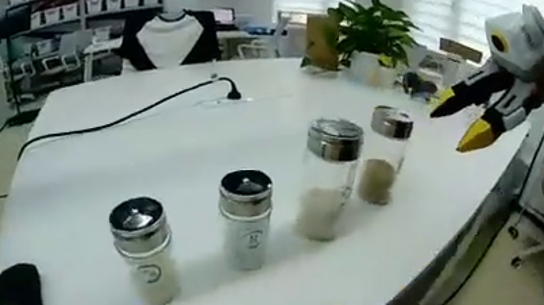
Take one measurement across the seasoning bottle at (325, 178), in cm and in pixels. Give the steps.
Real size ≈ 4.8 cm
Endpoints: (304, 176), (353, 182)
Size in pixels = √((353 - 304)² + (182 - 176)²) = 49 px
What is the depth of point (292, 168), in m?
0.432
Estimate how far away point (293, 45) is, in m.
2.634
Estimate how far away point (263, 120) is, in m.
0.593
